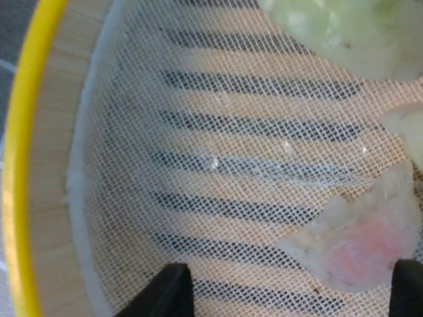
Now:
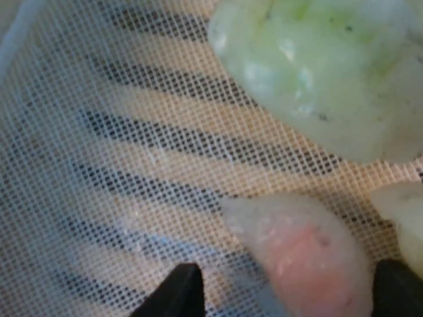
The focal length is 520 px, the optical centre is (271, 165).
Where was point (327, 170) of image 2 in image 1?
[352, 93]
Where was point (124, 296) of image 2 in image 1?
[208, 203]
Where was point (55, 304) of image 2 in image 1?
[155, 217]
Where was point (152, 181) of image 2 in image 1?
[219, 117]
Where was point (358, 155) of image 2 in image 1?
[375, 74]
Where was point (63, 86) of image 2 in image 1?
[145, 51]
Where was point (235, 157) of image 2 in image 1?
[281, 91]
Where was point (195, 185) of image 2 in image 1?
[252, 116]
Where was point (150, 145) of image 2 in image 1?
[215, 90]
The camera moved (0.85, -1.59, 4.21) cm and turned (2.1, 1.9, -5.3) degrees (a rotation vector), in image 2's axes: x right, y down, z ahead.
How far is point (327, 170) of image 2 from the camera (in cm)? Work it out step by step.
Same point in image 1: (352, 93)
Lens distortion: small
Corrected for the turn = (352, 93) rotated by (-2.1, -1.9, 5.3) degrees = (340, 120)
Shift in y = 120 - 170 = -50 px
Pixels from centre = 120 - 165 = -45 px
Depth = (focal length * move down - pixels from centre * move ahead) / shift = (520 * (-1.59) - (-45) * 4.21) / (-50) = (-826.8 - (-189.45)) / (-50) = -637.35 / (-50) = 12.7 cm
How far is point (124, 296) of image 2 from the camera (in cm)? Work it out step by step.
Same point in image 1: (208, 203)
Lens distortion: small
Corrected for the turn = (208, 203) rotated by (-2.1, -1.9, 5.3) degrees = (186, 216)
Shift in y = 216 - 296 = -80 px
Pixels from centre = 216 - 165 = 51 px
Depth = (focal length * move down - pixels from centre * move ahead) / shift = (520 * (-1.59) - 51 * 4.21) / (-80) = (-826.8 - 214.71) / (-80) = -1041.51 / (-80) = 13.0 cm
